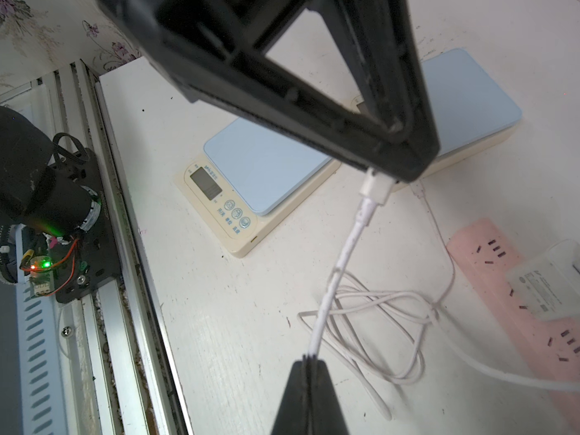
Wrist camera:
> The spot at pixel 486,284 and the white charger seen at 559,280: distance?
Approx. 5.7 centimetres.
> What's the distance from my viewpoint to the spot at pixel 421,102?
Approx. 8.0 centimetres.
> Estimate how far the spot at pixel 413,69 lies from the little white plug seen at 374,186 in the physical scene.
Approx. 3.3 centimetres.
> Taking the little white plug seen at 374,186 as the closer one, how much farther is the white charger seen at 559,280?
Approx. 9.3 centimetres.
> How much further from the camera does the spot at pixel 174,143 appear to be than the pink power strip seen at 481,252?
Approx. 15.2 centimetres.
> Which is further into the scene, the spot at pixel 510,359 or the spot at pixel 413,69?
The spot at pixel 510,359.
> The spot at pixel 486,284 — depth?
Approx. 23.7 centimetres.
